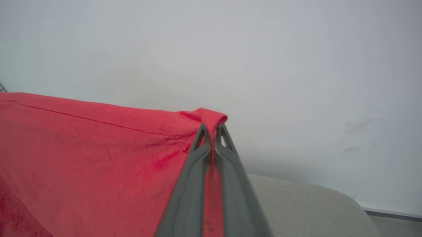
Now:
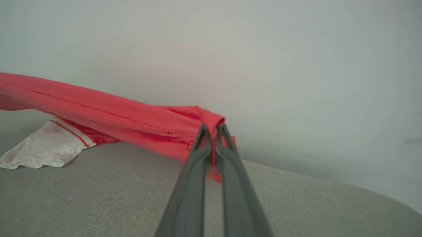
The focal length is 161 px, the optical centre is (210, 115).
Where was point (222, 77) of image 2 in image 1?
[218, 110]
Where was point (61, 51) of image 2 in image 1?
[101, 94]
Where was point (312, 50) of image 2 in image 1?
[272, 93]
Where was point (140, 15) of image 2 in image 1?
[163, 74]
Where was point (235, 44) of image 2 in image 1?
[225, 91]
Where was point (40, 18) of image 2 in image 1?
[88, 73]
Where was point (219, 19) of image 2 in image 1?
[214, 77]
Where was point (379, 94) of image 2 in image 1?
[321, 117]
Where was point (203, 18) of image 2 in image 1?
[204, 77]
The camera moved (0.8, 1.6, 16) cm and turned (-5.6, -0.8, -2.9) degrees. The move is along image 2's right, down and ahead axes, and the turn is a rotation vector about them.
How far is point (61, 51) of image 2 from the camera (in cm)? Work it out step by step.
Match in image 1: (101, 94)
Lens distortion: too large to triangulate
Depth by eye ≈ 38.7 cm
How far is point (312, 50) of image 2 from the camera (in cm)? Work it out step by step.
Match in image 1: (272, 93)
Lens distortion: small
With the camera's turn undone = (272, 93) rotated by (5.6, 0.8, 2.9) degrees = (277, 80)
Disparity in x = 277 - 312 = -35 px
Pixels from centre = 277 - 210 = 67 px
Depth = (focal length · move right - pixels from centre · move ahead) / disparity = (161 · 0.8 - 67 · 16) / (-35) = (128.8 - 1072) / (-35) = -943.2 / (-35) = 26.9 cm
